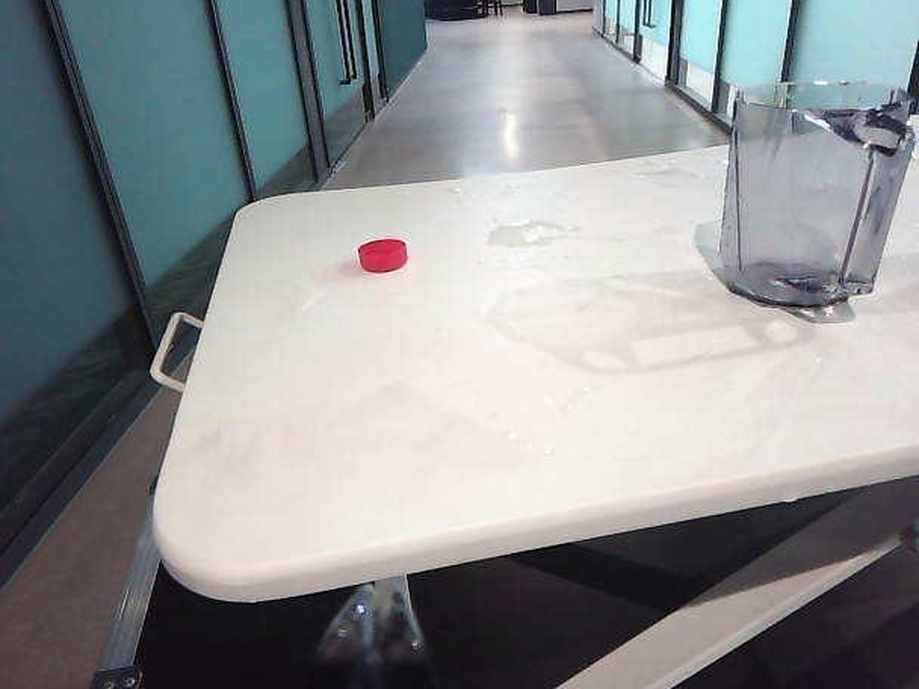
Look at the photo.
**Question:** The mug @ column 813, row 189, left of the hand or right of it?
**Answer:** Right, judging by the image.

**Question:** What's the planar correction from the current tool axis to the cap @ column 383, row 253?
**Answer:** Move the gripper 0.038 metres left and 0.090 metres down.

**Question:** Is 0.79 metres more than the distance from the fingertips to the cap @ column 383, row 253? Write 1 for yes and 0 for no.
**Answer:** 1

